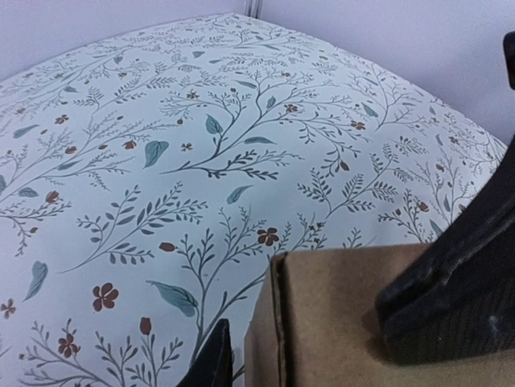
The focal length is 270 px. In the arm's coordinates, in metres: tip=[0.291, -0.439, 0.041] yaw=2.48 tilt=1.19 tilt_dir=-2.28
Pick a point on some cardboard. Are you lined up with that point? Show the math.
Cardboard: pixel (314, 332)
Going straight down, the gripper lands at: (255, 331)
Error right in the image ≈ 0.004 m
Error up in the image ≈ -0.013 m
Image right, in the arm's axes = (cos(yaw), sin(yaw)) = (cos(2.48), sin(2.48)) = (-0.789, 0.614)
Image up, in the arm's axes = (-sin(yaw), cos(yaw)) = (-0.614, -0.789)
Move = error right * image right + error up * image up = 0.004 * (-0.789, 0.614) + (-0.013) * (-0.614, -0.789) = (0.005, 0.013) m
New position = tip + move = (0.291, -0.439) + (0.005, 0.013) = (0.296, -0.426) m
Length of the move = sqrt(0.005^2 + 0.013^2) = 0.014 m
Lined up (within 0.02 m)? 0.014 < 0.02, so yes
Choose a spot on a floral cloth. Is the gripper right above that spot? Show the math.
Floral cloth: pixel (179, 153)
Going straight down, the gripper lands at: (255, 331)
Error right in the image ≈ -0.057 m
Error up in the image ≈ 0.141 m
Image right, in the arm's axes = (cos(yaw), sin(yaw)) = (cos(2.48), sin(2.48)) = (-0.789, 0.614)
Image up, in the arm's axes = (-sin(yaw), cos(yaw)) = (-0.614, -0.789)
Move = error right * image right + error up * image up = -0.057 * (-0.789, 0.614) + 0.141 * (-0.614, -0.789) = (-0.042, -0.146) m
New position = tip + move = (0.291, -0.439) + (-0.042, -0.146) = (0.249, -0.585) m
Length of the move = sqrt((-0.042)^2 + (-0.146)^2) = 0.152 m
Lined up (within 0.02 m)? 0.152 >= 0.02, so no
